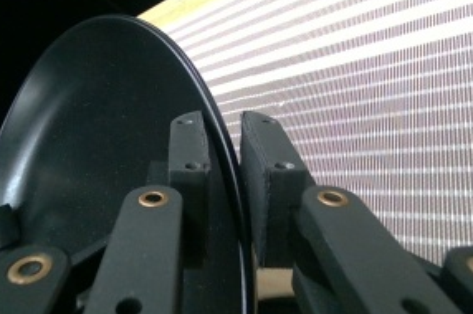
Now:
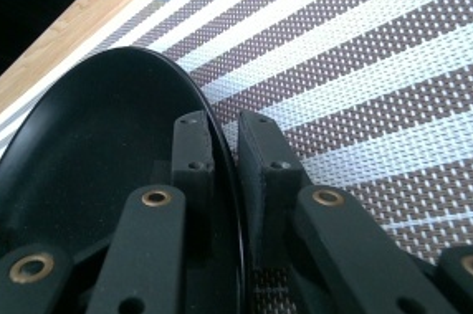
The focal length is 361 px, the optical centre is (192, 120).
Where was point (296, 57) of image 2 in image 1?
[383, 2]
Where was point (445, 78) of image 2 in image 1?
[443, 12]
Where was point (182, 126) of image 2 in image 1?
on the gripper
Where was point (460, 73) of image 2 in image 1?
[449, 11]
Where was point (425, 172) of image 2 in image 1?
[425, 44]
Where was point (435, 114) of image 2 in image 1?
[435, 25]
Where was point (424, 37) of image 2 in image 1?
out of view
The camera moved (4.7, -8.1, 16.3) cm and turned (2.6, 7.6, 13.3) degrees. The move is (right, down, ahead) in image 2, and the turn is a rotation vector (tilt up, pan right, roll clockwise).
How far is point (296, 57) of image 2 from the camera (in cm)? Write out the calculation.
Match in image 1: (383, 2)
Lens distortion: small
With the camera's turn undone = (383, 2) rotated by (-2.6, -7.6, -13.3) degrees = (296, -7)
Parallax in y = -7 − 57 = -64 px
Pixels from centre = -7 − 120 = -127 px
Depth = (focal length × move down − pixels from centre × move ahead) ÷ parallax = (361 × (-8.1) − (-127) × 16.3) ÷ (-64) = (-2924.1 − (-2070.1)) ÷ (-64) = -854 ÷ (-64) = 13.3 cm
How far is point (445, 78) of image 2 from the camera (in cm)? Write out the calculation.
Match in image 1: (443, 12)
Lens distortion: small
With the camera's turn undone = (443, 12) rotated by (-2.6, -7.6, -13.3) degrees = (349, -8)
Parallax in x = 349 − 445 = -96 px
Pixels from centre = 349 − 192 = 157 px
Depth = (focal length × move right − pixels from centre × move ahead) ÷ parallax = (361 × 4.7 − 157 × 16.3) ÷ (-96) = (1696.7 − 2559.1) ÷ (-96) = -862.4 ÷ (-96) = 9.0 cm
